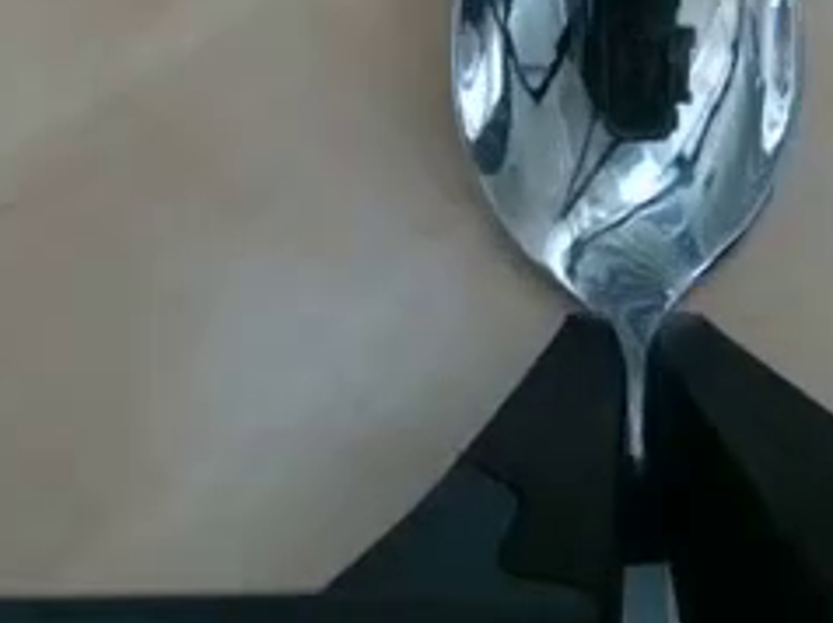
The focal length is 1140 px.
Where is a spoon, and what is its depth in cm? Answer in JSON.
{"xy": [628, 43], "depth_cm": 10.7}
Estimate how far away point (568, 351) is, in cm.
9.7
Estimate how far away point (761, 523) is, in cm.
6.9
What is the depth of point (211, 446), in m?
0.11
